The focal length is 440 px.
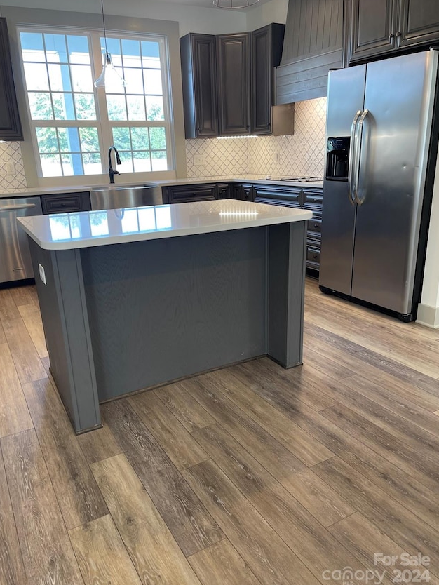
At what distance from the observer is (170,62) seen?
5.15 m

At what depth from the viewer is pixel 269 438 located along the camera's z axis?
2.01 meters

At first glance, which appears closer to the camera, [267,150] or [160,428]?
[160,428]

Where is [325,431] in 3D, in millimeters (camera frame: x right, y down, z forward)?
(496, 651, 2058)

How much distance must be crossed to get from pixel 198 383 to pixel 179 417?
13.7 inches

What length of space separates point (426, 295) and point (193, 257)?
6.03ft

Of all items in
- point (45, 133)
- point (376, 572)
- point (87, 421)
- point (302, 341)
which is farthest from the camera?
point (45, 133)

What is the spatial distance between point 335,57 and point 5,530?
4073mm

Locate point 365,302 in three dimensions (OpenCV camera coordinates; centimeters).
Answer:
(119, 8, 359)

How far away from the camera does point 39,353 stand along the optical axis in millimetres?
2964

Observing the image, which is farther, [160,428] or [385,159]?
[385,159]

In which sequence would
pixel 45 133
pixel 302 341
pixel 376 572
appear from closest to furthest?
pixel 376 572 < pixel 302 341 < pixel 45 133

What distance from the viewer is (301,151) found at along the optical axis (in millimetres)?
5016

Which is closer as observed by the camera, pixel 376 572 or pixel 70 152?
pixel 376 572

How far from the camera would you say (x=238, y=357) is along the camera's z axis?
2720 millimetres

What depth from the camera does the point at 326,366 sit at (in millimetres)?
2664

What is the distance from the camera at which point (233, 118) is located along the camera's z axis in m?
5.22

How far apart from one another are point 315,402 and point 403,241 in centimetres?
149

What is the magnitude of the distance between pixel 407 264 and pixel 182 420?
198 centimetres

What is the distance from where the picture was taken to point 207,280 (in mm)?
2491

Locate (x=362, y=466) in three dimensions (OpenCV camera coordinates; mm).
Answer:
(594, 722, 1821)

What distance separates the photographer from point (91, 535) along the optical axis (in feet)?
5.00

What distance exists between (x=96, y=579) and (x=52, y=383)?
141cm
